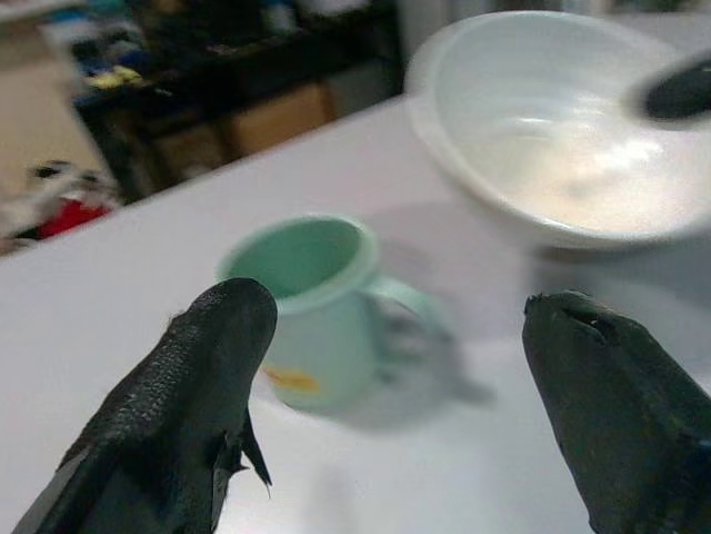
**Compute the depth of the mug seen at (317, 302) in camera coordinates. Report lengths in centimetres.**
22

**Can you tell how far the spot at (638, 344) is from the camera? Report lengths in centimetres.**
7

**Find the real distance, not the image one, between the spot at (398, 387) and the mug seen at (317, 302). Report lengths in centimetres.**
8

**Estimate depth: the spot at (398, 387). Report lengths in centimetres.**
26

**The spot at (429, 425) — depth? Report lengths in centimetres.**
24

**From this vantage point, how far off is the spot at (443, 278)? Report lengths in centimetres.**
33

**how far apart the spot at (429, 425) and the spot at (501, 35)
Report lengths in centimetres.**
22

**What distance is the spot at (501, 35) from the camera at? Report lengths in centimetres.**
26

